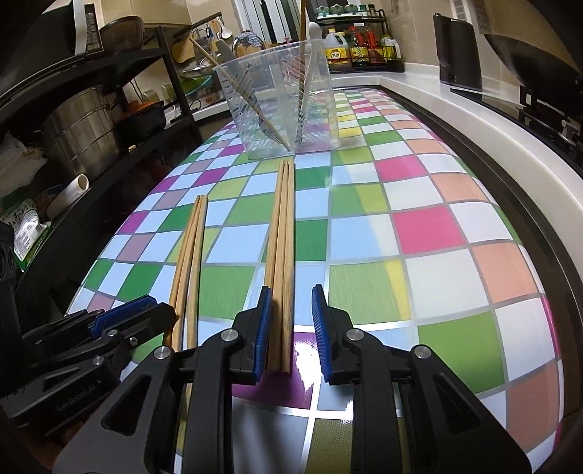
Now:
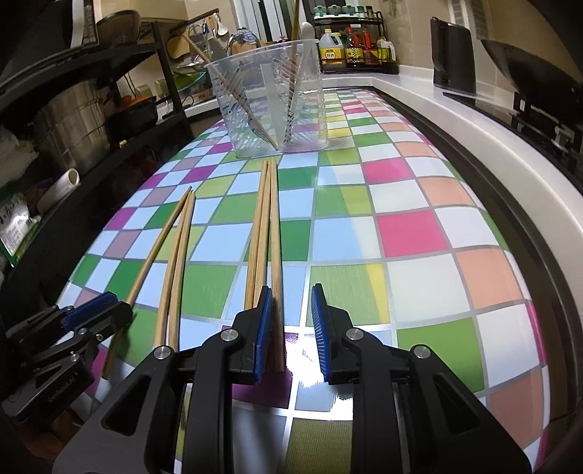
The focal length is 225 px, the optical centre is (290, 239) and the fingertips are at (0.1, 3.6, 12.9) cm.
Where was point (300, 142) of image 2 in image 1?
[312, 142]
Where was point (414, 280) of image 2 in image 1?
[433, 276]
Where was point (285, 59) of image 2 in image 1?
[294, 60]
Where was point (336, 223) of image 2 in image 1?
[353, 222]
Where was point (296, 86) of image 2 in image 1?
[305, 86]
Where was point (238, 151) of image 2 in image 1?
[250, 153]
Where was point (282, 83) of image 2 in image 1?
[293, 84]
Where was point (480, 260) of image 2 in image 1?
[495, 254]
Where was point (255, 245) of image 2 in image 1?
[272, 246]
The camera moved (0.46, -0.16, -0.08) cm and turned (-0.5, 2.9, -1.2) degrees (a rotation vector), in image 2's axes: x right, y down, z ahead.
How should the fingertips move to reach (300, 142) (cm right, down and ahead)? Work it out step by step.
Match in image 1: (312, 142)
Lens distortion: small
With the camera's turn undone = (312, 142) rotated by (0.5, -2.9, 1.2) degrees = (303, 140)
Disparity in x = 303 - 300 = 3 px, too small to triangulate
Estimated depth ≈ 28.6 cm
Right of the camera ≈ 1.4 cm
Down from the camera ≈ -13.2 cm
From the fingertips = (right, down, depth) - fingertips = (1.4, -13.2, 28.6) - (0.1, 3.6, 12.9) = (1.3, -16.8, 15.7) cm
If I closed now, would that point be between the fingertips? no
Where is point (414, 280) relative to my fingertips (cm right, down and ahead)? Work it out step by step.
Match in image 1: (433, 276)
Lens distortion: too large to triangulate
Estimated depth ≈ 11.9 cm
Right of the camera ≈ 7.5 cm
Down from the camera ≈ 2.5 cm
From the fingertips = (right, down, depth) - fingertips = (7.5, 2.5, 11.9) - (0.1, 3.6, 12.9) = (7.4, -1.1, -1.0) cm
If I closed now, would that point be between the fingertips? no
